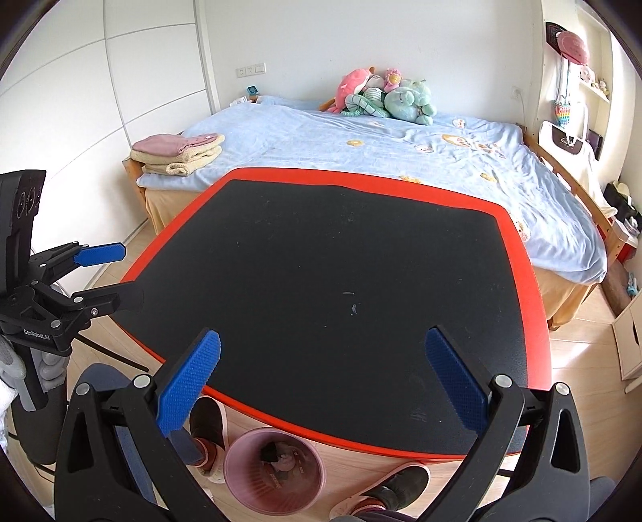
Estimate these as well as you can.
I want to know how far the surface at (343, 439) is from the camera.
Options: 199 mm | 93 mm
199 mm
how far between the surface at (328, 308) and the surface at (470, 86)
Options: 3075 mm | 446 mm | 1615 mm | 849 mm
1615 mm
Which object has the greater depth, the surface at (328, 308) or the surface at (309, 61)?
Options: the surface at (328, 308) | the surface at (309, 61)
the surface at (309, 61)
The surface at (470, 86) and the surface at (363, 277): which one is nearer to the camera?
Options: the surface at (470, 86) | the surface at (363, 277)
the surface at (363, 277)
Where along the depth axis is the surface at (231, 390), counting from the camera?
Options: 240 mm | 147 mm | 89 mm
240 mm
